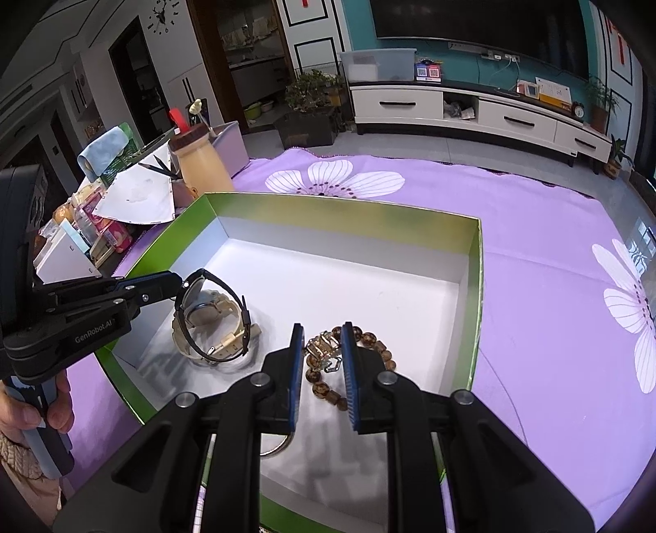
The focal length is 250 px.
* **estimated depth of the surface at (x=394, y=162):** 369 mm
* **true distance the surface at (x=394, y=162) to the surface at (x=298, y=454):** 397 mm
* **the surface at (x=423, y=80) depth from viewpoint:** 1193 mm
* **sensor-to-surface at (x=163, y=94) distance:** 1963 mm
